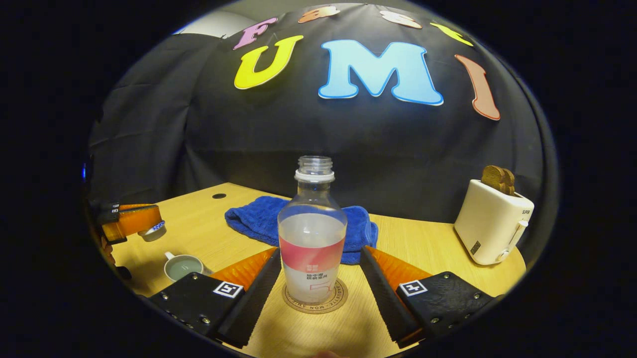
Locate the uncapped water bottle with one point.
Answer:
(312, 243)

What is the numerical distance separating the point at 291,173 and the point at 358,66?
1.369ft

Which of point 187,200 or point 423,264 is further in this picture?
point 187,200

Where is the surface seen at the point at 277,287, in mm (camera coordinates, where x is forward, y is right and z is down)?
(170, -56, 163)

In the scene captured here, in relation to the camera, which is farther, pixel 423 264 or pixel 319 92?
pixel 319 92

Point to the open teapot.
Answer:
[181, 266]

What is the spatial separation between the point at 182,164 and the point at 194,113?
0.955 ft

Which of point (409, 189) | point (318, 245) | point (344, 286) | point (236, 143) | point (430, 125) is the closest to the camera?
point (318, 245)

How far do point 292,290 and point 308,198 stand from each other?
0.123m

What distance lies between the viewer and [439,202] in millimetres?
342

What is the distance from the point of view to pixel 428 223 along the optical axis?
0.352m

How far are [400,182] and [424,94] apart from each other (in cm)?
27.8

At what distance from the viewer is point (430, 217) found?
0.362 meters

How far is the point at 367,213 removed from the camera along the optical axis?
0.330 meters

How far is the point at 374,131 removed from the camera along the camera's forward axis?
361mm

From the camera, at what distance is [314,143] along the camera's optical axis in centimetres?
43.3

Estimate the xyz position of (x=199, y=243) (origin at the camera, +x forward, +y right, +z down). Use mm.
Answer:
(229, -237, 137)

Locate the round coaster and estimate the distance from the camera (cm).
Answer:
(314, 303), 13.5 cm

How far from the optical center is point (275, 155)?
495mm

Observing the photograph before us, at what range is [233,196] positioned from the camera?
0.508m
